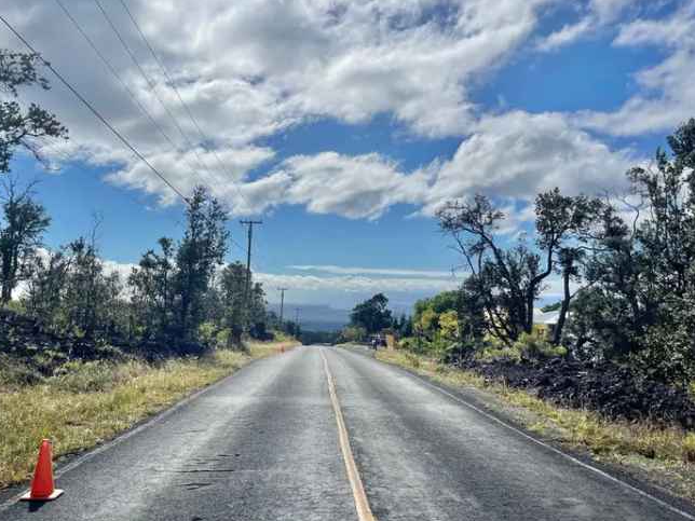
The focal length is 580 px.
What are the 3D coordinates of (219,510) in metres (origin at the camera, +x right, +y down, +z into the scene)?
(-1.46, 2.85, 6.58)

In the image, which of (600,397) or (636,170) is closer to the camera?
(600,397)

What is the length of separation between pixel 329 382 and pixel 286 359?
52.8ft

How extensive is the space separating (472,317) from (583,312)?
26.7ft

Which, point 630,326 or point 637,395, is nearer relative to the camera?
point 637,395

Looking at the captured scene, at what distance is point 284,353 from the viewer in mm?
51020

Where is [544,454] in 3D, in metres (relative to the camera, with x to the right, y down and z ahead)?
(3.45, 3.41, 10.33)

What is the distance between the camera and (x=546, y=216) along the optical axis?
116 feet

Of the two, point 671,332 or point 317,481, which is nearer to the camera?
point 317,481

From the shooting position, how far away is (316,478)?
26.5 ft

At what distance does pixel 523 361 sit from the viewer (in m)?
27.4

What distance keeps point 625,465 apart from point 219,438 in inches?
277

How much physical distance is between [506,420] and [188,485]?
8.98 meters

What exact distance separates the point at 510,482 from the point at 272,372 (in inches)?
738

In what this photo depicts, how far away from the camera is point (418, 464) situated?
9116 millimetres

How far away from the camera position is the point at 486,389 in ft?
68.8

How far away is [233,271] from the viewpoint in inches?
2813

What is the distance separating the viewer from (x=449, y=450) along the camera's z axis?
10263 millimetres

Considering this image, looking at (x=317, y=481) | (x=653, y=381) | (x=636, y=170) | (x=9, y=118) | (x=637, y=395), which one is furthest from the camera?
(x=636, y=170)

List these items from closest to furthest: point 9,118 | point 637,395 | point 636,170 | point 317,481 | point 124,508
1. point 124,508
2. point 317,481
3. point 9,118
4. point 637,395
5. point 636,170

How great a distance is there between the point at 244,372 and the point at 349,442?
53.3ft

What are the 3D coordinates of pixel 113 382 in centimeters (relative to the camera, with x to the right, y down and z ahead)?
(-717, 374, 1752)

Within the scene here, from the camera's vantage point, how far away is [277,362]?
33.7 meters
